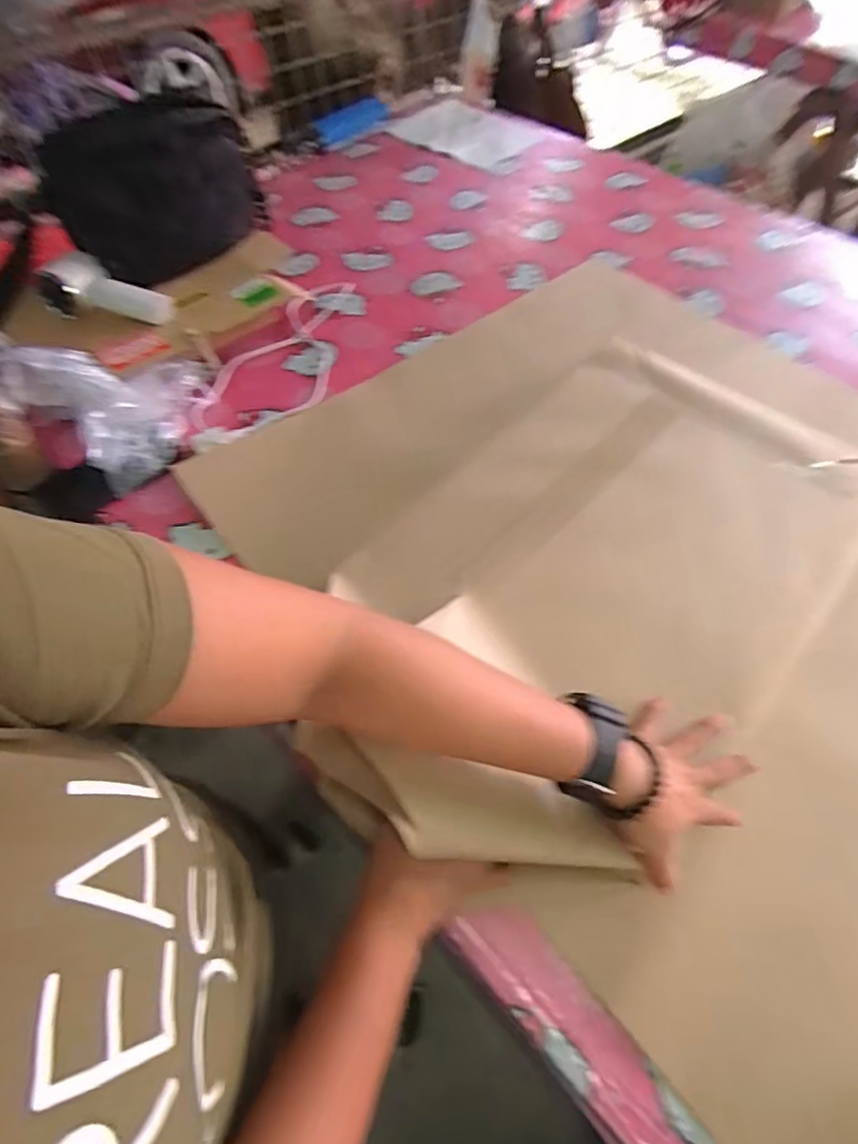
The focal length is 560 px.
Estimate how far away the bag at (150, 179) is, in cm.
76.0
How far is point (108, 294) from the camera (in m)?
0.714
